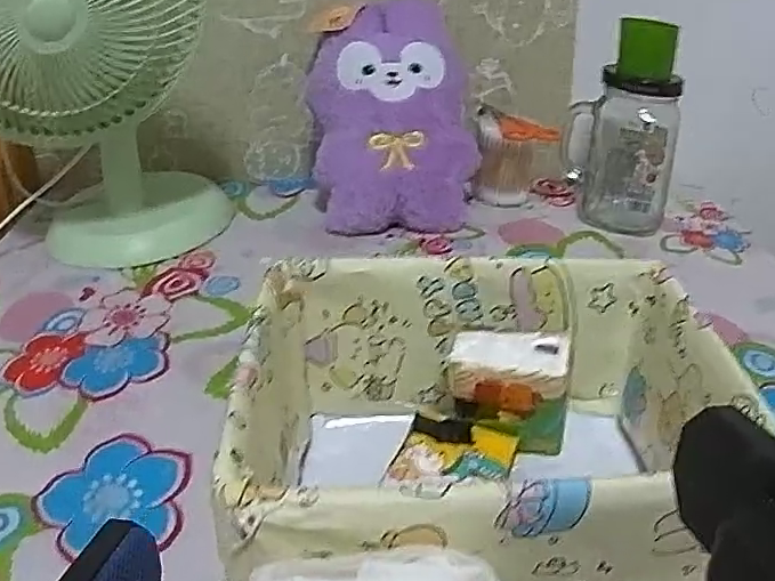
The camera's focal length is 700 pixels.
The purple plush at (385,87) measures 121 millimetres across.
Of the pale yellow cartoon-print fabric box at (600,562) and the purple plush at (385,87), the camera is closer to the pale yellow cartoon-print fabric box.
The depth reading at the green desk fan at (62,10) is 367 millimetres.
